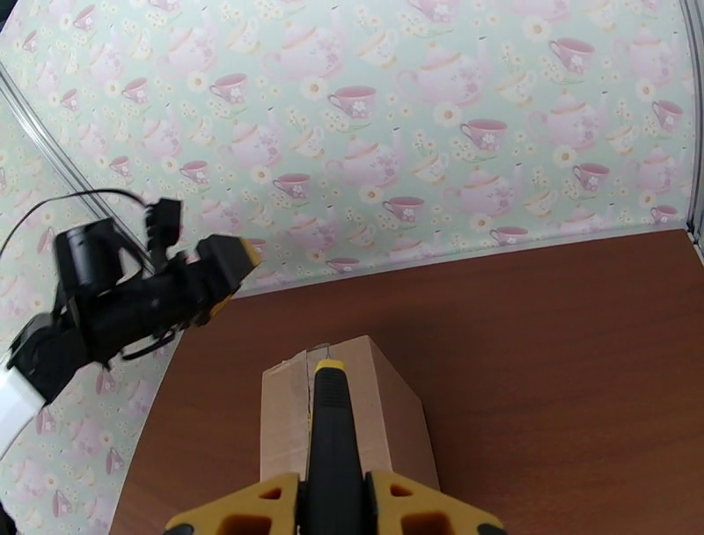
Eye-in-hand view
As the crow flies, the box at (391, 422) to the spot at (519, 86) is 44.2 cm.
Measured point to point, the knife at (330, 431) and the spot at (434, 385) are 41.3 cm apart.
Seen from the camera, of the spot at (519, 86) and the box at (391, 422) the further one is the spot at (519, 86).
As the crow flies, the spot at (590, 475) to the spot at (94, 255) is 54.9 cm.
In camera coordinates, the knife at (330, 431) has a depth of 9.3 cm.
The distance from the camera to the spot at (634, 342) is 35.8 cm.
